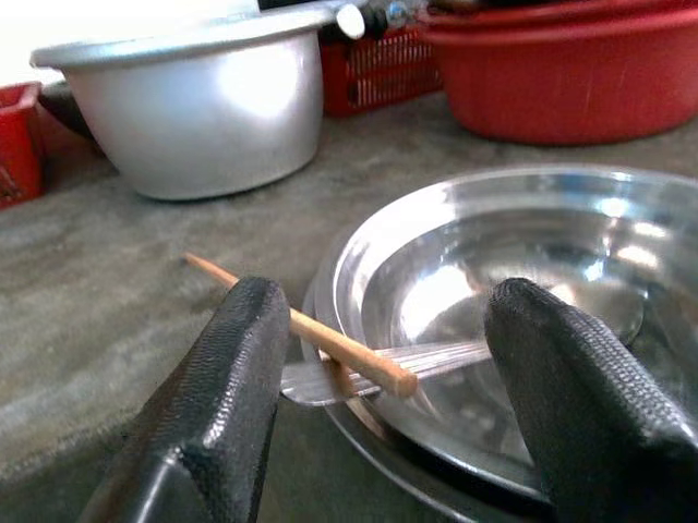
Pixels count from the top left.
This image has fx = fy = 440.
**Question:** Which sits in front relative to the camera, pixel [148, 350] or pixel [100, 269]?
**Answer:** Pixel [148, 350].

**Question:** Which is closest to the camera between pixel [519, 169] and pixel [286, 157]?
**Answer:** Pixel [519, 169].

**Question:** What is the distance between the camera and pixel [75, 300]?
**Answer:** 0.257 m.

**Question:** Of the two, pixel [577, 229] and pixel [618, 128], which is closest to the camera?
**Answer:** Pixel [577, 229].

